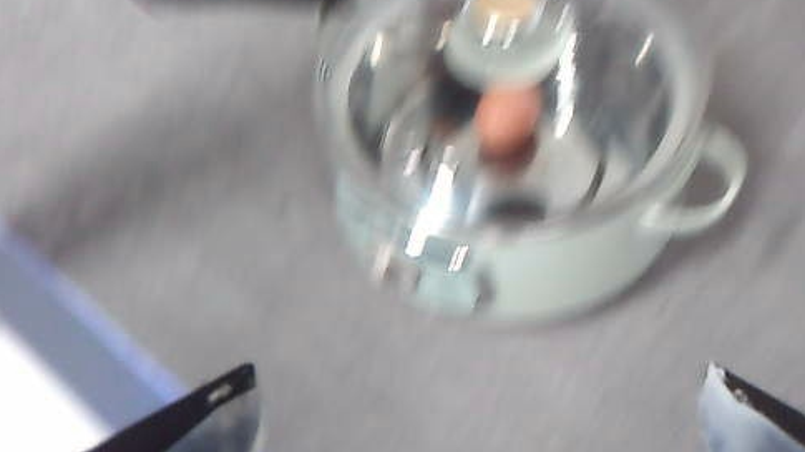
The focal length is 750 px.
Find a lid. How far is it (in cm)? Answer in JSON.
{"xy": [463, 115], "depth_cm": 57.7}
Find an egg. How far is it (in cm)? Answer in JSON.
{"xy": [508, 112], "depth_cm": 50.9}
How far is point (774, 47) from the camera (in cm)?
63.2
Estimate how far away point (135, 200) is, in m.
0.59
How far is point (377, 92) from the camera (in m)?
0.52
